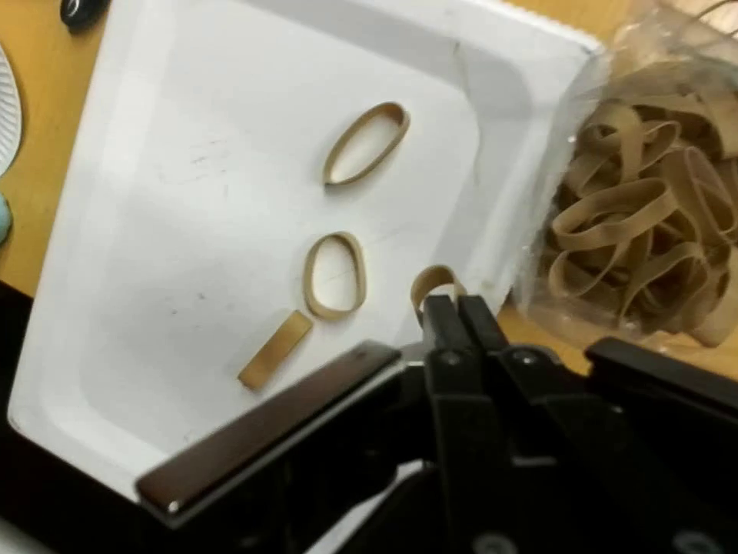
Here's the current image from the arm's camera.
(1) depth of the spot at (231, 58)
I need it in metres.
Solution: 0.312 m
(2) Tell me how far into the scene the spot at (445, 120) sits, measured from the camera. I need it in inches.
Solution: 11.4 in
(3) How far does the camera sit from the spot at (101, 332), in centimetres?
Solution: 36.1 cm
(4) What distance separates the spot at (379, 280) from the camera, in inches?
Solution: 12.3 in
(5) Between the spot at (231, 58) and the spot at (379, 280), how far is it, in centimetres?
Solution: 14.8 cm
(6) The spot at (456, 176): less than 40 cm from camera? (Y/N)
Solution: Y
